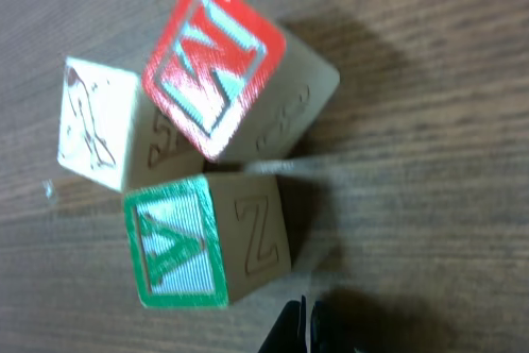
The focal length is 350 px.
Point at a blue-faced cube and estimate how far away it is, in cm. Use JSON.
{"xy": [206, 227], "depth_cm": 7.5}
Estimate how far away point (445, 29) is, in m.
0.080
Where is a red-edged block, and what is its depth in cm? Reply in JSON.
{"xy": [222, 53], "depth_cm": 7.0}
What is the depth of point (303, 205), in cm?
9.9
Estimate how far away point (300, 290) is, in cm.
10.2
